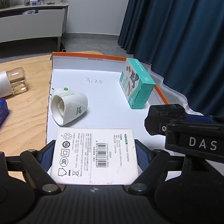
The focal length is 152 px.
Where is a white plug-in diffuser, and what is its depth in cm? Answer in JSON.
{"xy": [68, 107], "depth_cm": 21.8}
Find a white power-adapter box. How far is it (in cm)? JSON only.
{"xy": [93, 158], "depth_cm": 12.1}
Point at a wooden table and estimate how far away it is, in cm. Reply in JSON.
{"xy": [27, 111], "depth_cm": 25.6}
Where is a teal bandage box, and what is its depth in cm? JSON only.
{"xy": [136, 85], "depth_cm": 28.0}
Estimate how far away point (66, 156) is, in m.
0.121
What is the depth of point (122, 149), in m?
0.126
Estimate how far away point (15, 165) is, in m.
0.088
